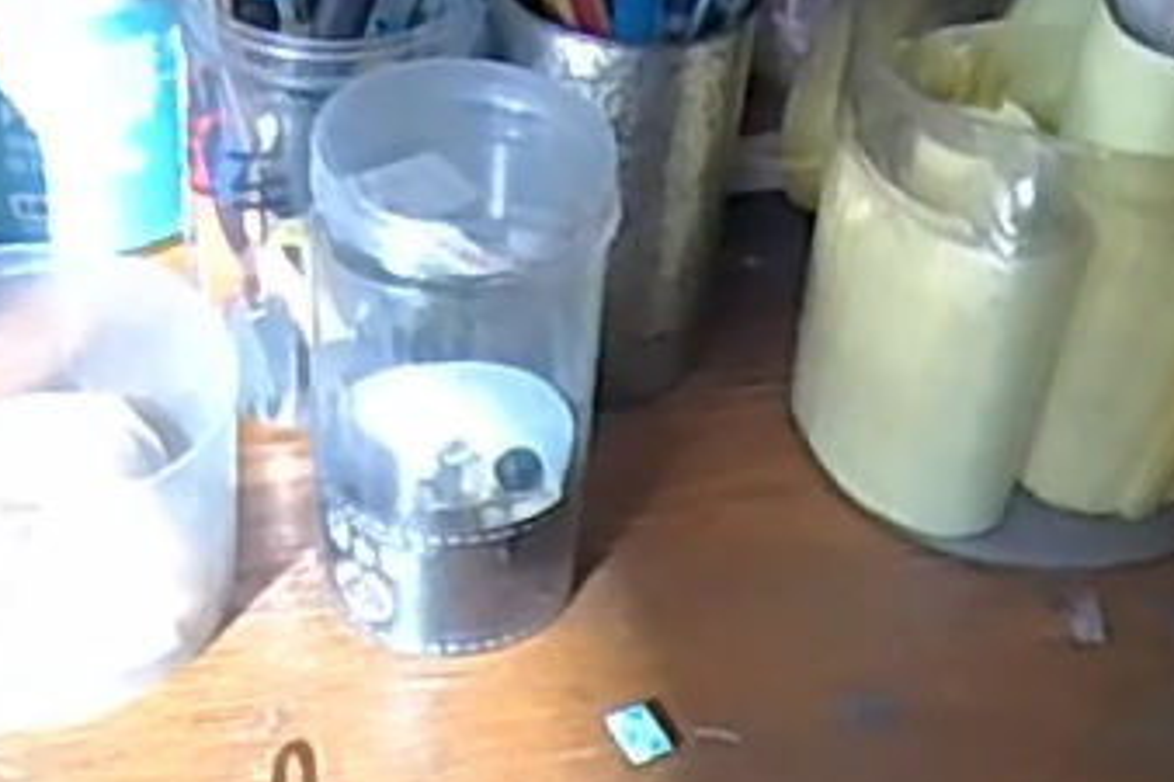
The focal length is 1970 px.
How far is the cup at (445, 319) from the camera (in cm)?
44.6
